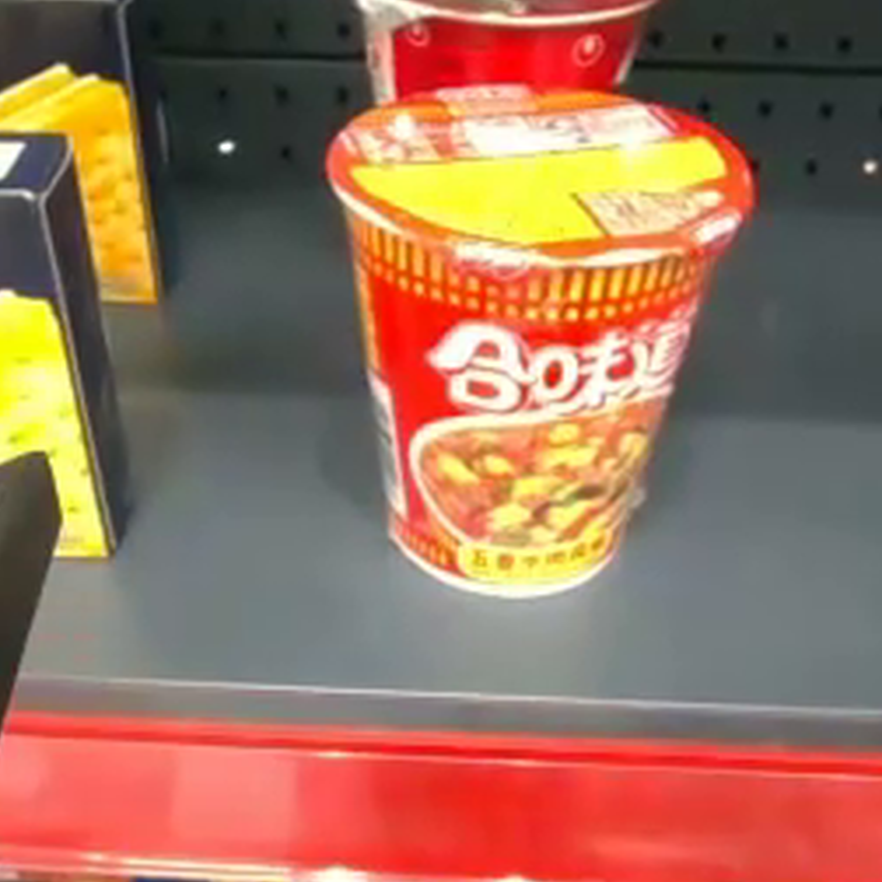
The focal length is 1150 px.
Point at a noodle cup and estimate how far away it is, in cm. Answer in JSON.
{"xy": [544, 204], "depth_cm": 22.9}
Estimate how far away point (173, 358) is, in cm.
36.3
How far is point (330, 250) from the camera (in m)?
0.419
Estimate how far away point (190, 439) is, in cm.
33.2
